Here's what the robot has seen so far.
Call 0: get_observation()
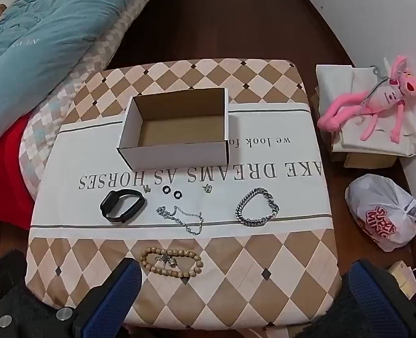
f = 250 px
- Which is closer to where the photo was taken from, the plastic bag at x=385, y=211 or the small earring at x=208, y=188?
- Comparing how far the plastic bag at x=385, y=211 and the small earring at x=208, y=188 are from the camera, the nearer is the small earring.
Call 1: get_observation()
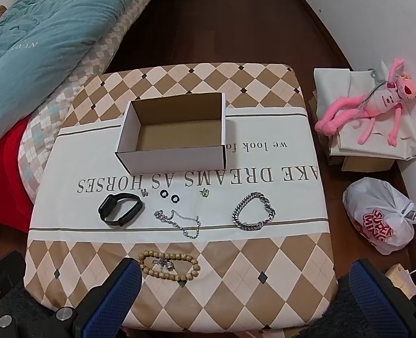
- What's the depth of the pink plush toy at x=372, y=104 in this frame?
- The pink plush toy at x=372, y=104 sits 29.3 inches from the camera.
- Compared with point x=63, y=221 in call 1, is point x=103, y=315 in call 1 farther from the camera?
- No.
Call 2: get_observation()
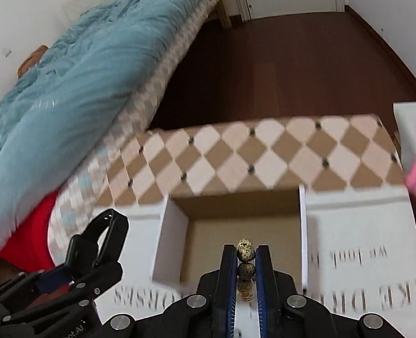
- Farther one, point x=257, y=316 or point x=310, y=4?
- Of point x=257, y=316 and point x=310, y=4, the camera is farther from point x=310, y=4.
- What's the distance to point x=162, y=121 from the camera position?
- From the viewpoint of this photo, point x=162, y=121 is 53.6 inches away.
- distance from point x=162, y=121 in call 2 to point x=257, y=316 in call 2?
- The Euclidean distance from point x=162, y=121 in call 2 to point x=257, y=316 in call 2 measures 48.2 inches.
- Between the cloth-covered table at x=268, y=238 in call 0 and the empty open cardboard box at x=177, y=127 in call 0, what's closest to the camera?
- Of the cloth-covered table at x=268, y=238 in call 0 and the empty open cardboard box at x=177, y=127 in call 0, the shallower in depth is the cloth-covered table.
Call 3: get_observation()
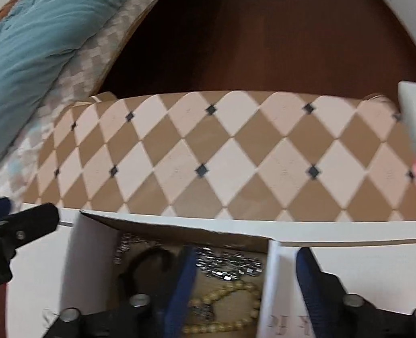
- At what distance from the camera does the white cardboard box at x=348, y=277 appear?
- The distance from the camera to the white cardboard box at x=348, y=277 comes out to 7.5 inches.
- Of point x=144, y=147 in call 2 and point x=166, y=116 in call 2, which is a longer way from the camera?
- Comparing point x=144, y=147 in call 2 with point x=166, y=116 in call 2, the object at greater depth is point x=166, y=116 in call 2.
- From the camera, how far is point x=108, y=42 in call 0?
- In camera coordinates, point x=108, y=42 in call 0 has a depth of 29.0 inches.
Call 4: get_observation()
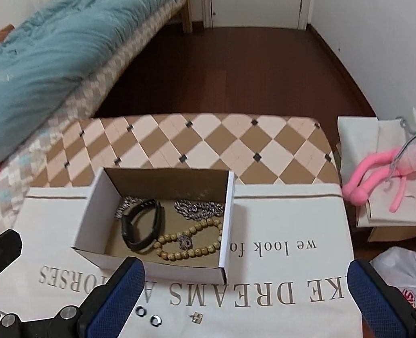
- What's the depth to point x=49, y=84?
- The distance between the lens and point x=49, y=84 is 18.7 inches.
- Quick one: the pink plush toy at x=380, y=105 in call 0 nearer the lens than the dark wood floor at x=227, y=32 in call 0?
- Yes.
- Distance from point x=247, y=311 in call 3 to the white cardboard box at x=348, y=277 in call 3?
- In the real scene, the white cardboard box at x=348, y=277 in call 3 and point x=247, y=311 in call 3 are separated by 4.0 inches, point to point.
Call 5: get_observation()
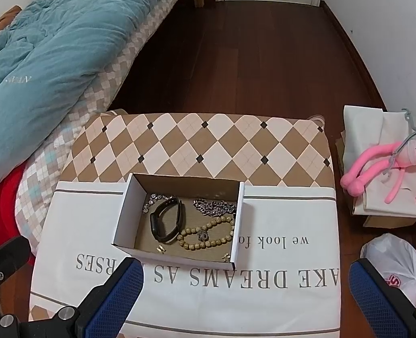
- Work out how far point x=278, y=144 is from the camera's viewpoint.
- The depth of point x=278, y=144 is 18.4 inches.
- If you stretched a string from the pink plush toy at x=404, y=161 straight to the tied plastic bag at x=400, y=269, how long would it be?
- The 3D distance between the pink plush toy at x=404, y=161 and the tied plastic bag at x=400, y=269 comes to 14.1 inches.
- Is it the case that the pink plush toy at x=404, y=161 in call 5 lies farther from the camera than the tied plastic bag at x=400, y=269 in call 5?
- Yes.
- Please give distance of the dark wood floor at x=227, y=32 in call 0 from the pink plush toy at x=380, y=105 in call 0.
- The straight-line distance between the dark wood floor at x=227, y=32 in call 0 and the pink plush toy at x=380, y=105 in call 0 is 42.7 inches.
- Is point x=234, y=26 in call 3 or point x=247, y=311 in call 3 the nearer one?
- Of point x=234, y=26 in call 3 and point x=247, y=311 in call 3, the lower depth value goes to point x=247, y=311 in call 3.
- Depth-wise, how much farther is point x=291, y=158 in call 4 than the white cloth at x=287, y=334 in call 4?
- Point x=291, y=158 in call 4 is farther from the camera than the white cloth at x=287, y=334 in call 4 by 6.4 inches.
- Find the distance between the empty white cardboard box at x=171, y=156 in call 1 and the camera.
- The distance between the lens and the empty white cardboard box at x=171, y=156 in call 1 is 15.8 inches.
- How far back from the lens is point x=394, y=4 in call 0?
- Point x=394, y=4 in call 0 has a depth from the camera of 24.3 inches.
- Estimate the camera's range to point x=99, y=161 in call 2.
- Point x=99, y=161 in call 2 has a depth from the camera of 21.7 inches.
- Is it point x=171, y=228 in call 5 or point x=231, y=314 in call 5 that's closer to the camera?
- Of point x=171, y=228 in call 5 and point x=231, y=314 in call 5, the shallower in depth is point x=231, y=314 in call 5.
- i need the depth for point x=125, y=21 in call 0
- From where the picture was taken, point x=125, y=21 in call 0 is about 32.9 inches away.
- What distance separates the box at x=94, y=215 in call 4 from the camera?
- The distance from the camera to the box at x=94, y=215 in call 4 is 11.8 inches.
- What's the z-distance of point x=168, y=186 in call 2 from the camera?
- The camera is separated from point x=168, y=186 in call 2 by 17.5 inches.
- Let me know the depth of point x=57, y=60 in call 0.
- The distance from the camera to point x=57, y=60 in call 0 comes out to 20.9 inches.
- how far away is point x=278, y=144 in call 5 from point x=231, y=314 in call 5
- The estimated distance from point x=278, y=144 in call 5 to point x=231, y=314 in call 5 is 12.6 inches.
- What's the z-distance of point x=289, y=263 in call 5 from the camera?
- By my estimate, point x=289, y=263 in call 5 is 13.9 inches from the camera.
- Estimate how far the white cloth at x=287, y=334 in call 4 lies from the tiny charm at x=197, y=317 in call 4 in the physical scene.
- The real-world distance between the tiny charm at x=197, y=317 in call 4 and the white cloth at x=287, y=334 in call 4 is approximately 4.2 inches.
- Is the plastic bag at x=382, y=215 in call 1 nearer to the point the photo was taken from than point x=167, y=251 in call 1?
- No.
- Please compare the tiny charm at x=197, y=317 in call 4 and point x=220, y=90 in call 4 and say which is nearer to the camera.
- Of the tiny charm at x=197, y=317 in call 4 and point x=220, y=90 in call 4, the shallower in depth is the tiny charm at x=197, y=317 in call 4.
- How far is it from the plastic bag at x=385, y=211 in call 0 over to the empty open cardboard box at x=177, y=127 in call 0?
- As the crow flies, the plastic bag at x=385, y=211 in call 0 to the empty open cardboard box at x=177, y=127 in call 0 is 25.5 inches.
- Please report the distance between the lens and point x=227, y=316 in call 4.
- From the lens, point x=227, y=316 in call 4 is about 9.8 inches away.
